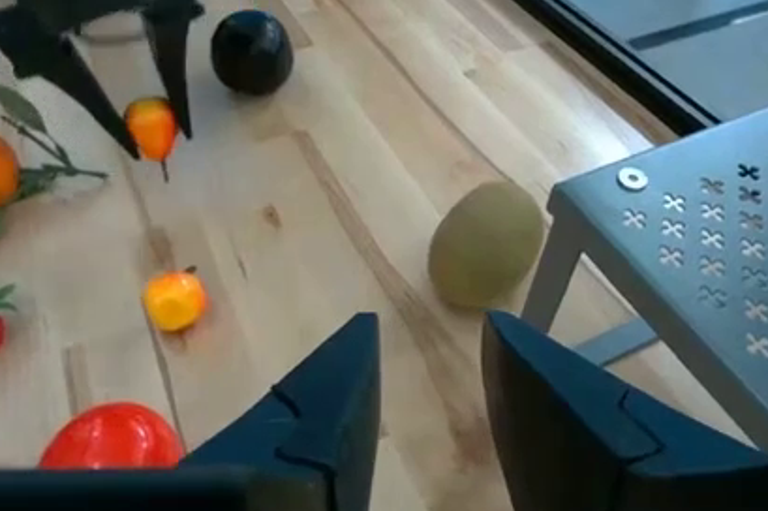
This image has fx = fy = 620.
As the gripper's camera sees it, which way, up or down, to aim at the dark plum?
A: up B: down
A: up
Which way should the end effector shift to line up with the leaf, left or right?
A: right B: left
B: left
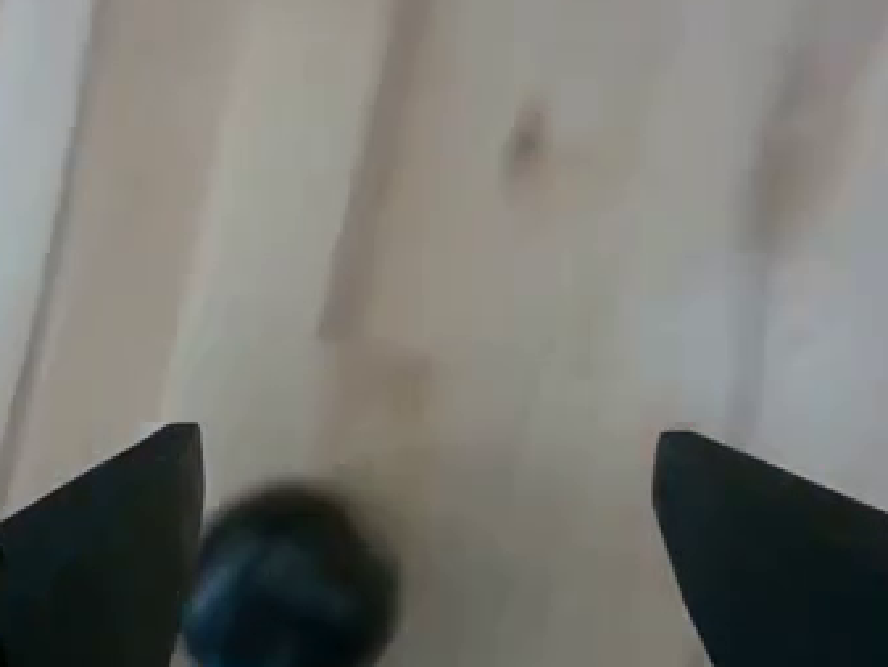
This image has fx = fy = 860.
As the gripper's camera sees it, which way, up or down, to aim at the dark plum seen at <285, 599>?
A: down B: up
A: down
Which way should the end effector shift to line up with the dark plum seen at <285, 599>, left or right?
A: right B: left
B: left
